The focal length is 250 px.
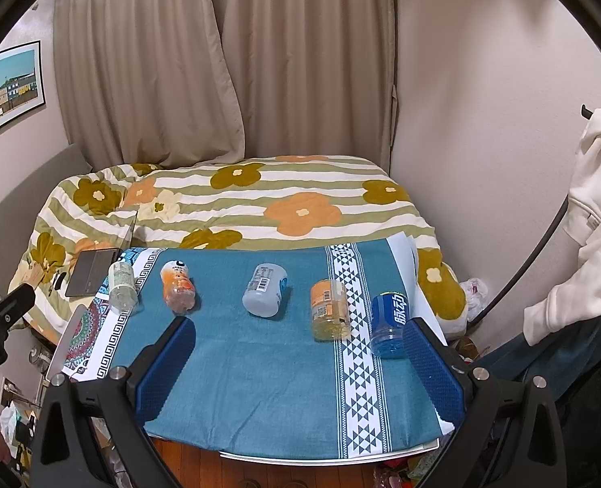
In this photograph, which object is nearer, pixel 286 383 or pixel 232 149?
pixel 286 383

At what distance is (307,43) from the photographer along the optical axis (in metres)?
1.040

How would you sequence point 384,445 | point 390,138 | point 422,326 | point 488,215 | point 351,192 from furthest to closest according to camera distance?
point 390,138 → point 351,192 → point 488,215 → point 384,445 → point 422,326

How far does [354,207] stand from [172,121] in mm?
1194

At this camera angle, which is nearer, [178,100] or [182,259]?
[182,259]

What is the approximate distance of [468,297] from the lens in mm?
704

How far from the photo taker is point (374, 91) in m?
1.257

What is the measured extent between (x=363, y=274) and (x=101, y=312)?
56.4 centimetres

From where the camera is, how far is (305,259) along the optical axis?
1.680ft

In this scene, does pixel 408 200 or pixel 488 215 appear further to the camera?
pixel 408 200

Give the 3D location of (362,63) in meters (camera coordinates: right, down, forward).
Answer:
(0.368, -1.065, 1.147)

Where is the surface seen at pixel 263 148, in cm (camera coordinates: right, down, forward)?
(-23.0, -60.3, 148.1)

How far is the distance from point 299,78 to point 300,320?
1.334 m

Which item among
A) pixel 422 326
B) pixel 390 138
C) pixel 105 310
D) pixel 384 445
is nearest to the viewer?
pixel 422 326

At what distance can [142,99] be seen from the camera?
111.0 centimetres

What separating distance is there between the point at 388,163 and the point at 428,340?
1.560 m

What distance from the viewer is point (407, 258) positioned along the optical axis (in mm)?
473

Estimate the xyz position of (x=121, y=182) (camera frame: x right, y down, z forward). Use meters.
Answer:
(-1.113, -0.389, 1.217)

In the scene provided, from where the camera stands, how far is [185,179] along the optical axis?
119.9 cm

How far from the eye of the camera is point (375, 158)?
59.44 inches

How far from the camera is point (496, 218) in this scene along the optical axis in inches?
25.23

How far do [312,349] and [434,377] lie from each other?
30.7 centimetres

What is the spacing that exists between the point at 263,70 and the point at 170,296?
1.315 meters
